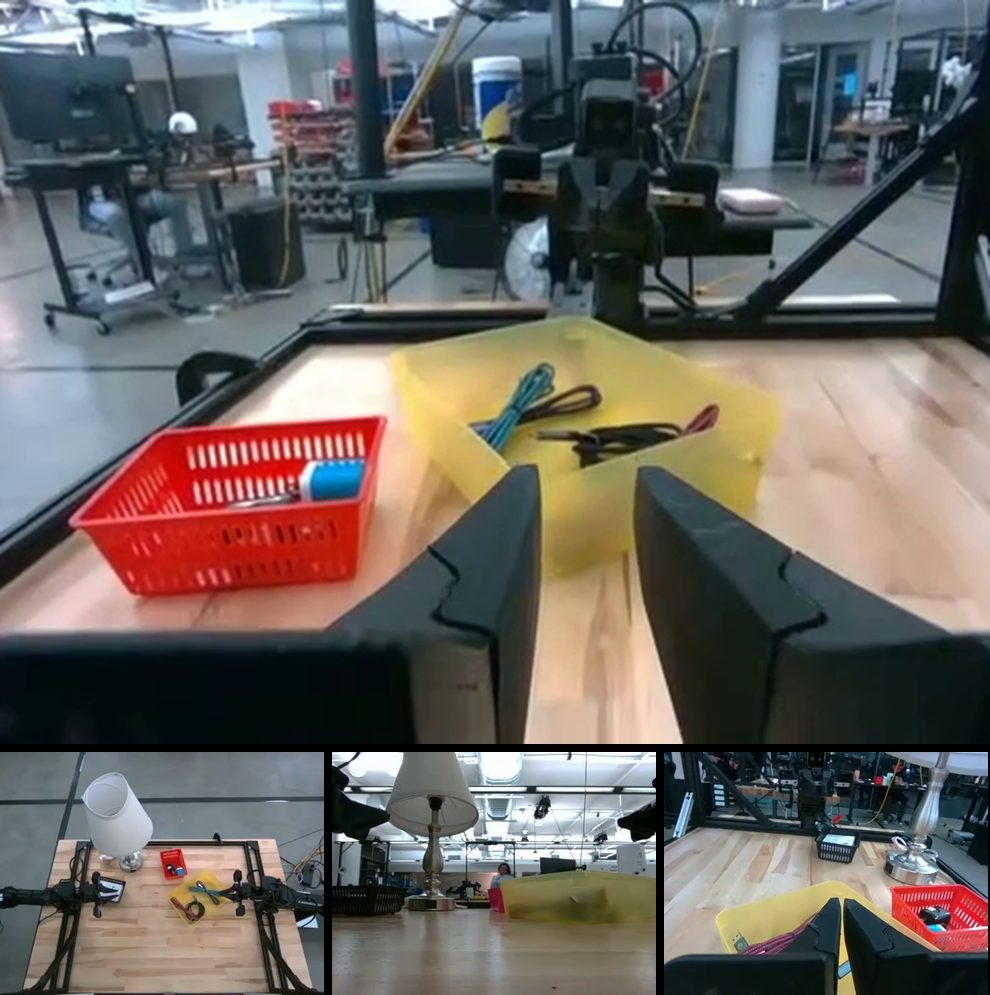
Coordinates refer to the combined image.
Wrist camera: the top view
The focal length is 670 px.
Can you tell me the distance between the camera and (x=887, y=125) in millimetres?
3756

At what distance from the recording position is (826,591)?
63 millimetres

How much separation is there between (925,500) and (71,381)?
2.981 metres

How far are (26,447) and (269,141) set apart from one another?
2.573 m

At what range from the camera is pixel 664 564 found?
0.286 feet

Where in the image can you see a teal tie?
(520, 400)

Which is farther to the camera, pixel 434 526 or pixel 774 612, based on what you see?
pixel 434 526

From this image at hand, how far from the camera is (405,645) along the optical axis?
35 mm

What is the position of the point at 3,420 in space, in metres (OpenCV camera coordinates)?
(-1.723, 0.171, 2.405)

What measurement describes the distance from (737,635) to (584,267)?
0.652 meters

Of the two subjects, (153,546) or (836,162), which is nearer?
(153,546)

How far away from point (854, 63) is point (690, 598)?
462.1 centimetres

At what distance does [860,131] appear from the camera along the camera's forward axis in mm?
3803

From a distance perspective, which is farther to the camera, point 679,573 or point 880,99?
point 880,99

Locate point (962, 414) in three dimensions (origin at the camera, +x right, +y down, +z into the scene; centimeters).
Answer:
(38.7, 3.5, 53.1)

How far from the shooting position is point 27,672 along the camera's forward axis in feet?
0.118

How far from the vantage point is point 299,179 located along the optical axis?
404.8 centimetres

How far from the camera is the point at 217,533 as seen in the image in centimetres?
37.7
